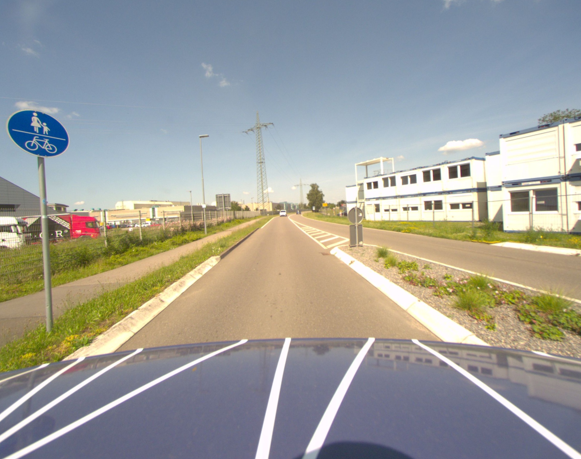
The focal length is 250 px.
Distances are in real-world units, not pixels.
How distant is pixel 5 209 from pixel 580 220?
321ft

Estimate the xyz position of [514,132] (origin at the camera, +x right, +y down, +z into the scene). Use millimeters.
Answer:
(12249, -5287, 13306)

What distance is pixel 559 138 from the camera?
11942mm

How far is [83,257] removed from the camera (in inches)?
343

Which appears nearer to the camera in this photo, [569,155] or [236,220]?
[569,155]

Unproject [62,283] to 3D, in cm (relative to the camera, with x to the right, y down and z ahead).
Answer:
(-623, 146, 677)

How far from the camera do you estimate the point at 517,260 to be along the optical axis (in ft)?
23.4

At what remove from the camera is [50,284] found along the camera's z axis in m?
6.66

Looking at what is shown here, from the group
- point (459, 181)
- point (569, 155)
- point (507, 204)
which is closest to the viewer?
point (569, 155)

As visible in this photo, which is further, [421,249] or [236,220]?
[236,220]

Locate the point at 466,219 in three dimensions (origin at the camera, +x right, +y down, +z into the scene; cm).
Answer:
(1548, -91, 2191)

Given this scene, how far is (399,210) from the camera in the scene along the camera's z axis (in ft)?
89.8

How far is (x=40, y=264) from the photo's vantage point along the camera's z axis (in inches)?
293

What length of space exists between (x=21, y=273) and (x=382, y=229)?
1722cm

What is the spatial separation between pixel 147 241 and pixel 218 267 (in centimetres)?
736

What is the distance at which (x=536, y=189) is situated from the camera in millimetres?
12921

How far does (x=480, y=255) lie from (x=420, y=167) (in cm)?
1974

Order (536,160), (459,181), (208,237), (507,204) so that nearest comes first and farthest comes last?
1. (536,160)
2. (507,204)
3. (208,237)
4. (459,181)

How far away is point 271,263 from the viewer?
8143mm

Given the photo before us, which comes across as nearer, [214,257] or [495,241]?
[214,257]

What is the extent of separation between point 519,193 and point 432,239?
21.7 ft

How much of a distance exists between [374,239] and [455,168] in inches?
668

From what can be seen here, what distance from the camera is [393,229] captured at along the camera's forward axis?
16.0 m
